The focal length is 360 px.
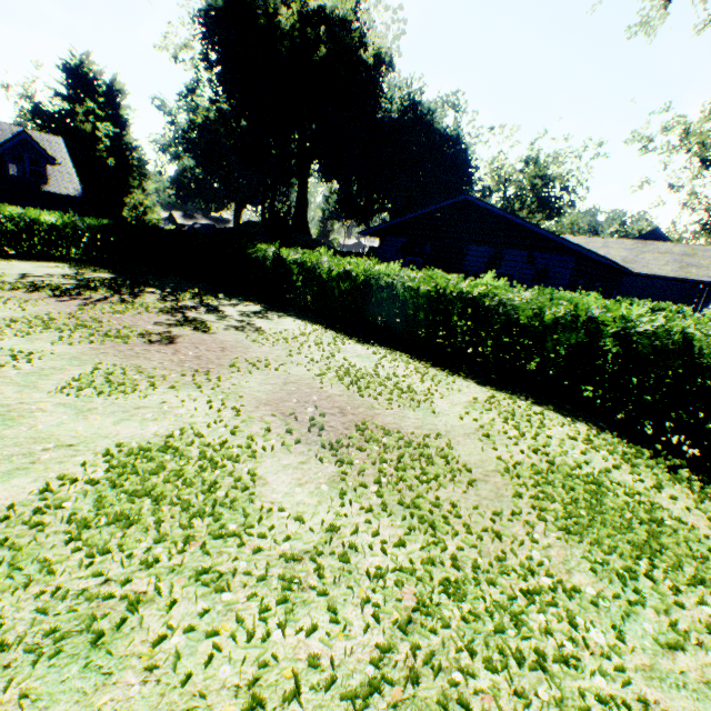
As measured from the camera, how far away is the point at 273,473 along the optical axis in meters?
4.34

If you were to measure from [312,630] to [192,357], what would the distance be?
6.65m

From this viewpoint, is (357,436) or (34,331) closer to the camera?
(357,436)

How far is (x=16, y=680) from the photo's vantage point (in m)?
2.26

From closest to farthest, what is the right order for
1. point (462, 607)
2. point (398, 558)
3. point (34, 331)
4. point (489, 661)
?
point (489, 661), point (462, 607), point (398, 558), point (34, 331)

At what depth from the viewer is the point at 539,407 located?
25.7ft

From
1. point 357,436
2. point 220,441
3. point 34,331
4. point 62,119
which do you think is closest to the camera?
point 220,441

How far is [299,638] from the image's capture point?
2604mm

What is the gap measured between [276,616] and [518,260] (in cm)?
1659

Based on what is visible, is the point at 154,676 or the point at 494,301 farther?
the point at 494,301

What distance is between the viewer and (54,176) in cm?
2597

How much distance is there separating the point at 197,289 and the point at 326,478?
44.8 ft

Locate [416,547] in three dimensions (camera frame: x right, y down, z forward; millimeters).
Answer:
(600, 1898, 3521)

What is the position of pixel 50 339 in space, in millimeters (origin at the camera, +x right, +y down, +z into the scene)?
(-6822, -360, 7953)

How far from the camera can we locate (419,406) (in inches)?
267

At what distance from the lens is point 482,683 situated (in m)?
2.45

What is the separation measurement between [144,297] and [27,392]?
328 inches

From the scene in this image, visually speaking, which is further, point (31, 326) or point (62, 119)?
point (62, 119)

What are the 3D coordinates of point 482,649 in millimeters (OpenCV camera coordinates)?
(941, 2175, 2631)

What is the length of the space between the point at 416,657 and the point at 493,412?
5.19 metres

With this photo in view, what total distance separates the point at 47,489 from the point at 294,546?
107 inches

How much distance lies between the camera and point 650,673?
271 cm

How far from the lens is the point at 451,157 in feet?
165
